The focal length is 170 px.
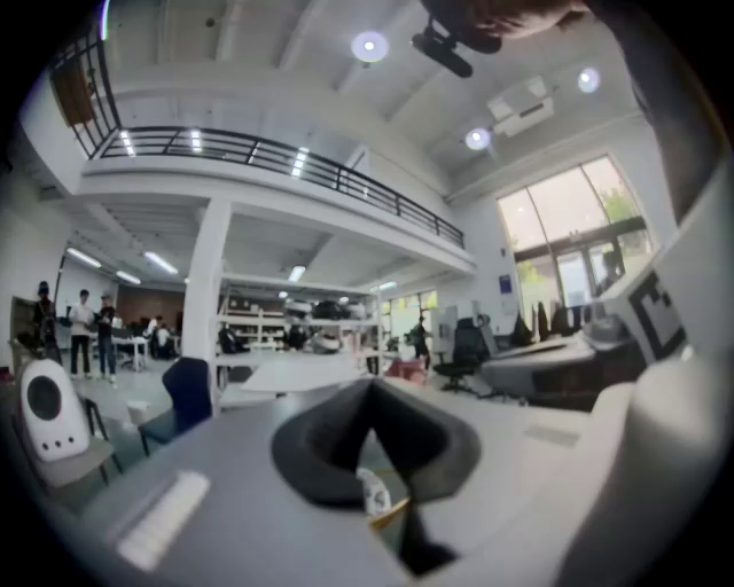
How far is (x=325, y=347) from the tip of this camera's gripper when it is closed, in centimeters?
197.7

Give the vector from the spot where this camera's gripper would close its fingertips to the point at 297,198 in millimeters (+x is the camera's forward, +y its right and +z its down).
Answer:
(1642, -810, -1131)

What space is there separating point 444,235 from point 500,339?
2539mm

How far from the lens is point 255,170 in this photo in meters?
1.425

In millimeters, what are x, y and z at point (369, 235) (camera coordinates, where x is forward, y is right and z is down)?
(2224, 28, -763)

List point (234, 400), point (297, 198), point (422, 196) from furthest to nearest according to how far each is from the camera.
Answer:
point (422, 196)
point (297, 198)
point (234, 400)

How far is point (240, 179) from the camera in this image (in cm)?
137.8

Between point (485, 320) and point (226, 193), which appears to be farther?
point (485, 320)

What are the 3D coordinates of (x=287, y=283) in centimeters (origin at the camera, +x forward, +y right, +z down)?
(173.9, -85.9, -9.7)

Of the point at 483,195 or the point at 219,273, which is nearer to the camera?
the point at 219,273

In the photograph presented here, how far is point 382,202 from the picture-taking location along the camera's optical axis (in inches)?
105.64

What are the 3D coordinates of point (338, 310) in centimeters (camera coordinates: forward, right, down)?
(198.5, -33.7, 20.3)

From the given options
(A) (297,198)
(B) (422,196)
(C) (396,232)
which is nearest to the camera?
(A) (297,198)

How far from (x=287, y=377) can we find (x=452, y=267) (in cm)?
339.2

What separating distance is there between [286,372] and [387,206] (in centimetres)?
285.9

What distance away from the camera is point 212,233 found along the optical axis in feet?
4.113

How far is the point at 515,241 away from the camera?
2.982m

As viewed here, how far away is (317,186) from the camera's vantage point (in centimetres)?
182.7

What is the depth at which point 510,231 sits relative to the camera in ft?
10.060

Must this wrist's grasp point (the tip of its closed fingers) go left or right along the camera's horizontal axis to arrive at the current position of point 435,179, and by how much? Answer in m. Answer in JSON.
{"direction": "right", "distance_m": 1.661}

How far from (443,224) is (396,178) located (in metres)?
1.481

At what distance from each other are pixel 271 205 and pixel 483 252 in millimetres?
4206

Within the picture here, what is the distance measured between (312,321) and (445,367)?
1770 millimetres

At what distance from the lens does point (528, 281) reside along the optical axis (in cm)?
276.9

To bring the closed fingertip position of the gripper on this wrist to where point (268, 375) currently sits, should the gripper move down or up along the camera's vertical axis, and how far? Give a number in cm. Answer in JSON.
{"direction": "down", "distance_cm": 51.4}

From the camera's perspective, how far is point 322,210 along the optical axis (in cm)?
191.1

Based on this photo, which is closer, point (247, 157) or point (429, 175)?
point (247, 157)
